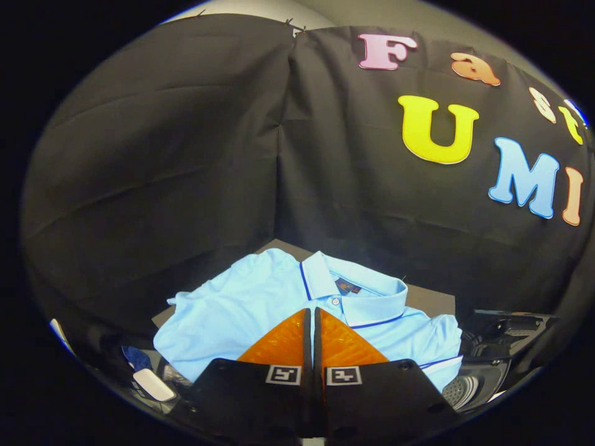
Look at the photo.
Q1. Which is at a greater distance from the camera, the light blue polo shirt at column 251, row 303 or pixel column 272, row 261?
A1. Pixel column 272, row 261 is further away.

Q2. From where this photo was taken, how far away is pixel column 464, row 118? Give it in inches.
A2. Around 18.7 in.

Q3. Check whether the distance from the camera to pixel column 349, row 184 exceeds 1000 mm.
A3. Nope

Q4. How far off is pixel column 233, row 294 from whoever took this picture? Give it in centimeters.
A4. Roughly 27.4 cm from the viewpoint.

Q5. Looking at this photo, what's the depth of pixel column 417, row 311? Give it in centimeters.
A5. The camera is 21.8 cm from pixel column 417, row 311.

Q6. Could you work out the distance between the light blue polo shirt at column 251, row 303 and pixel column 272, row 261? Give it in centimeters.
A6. Approximately 10.3 cm.

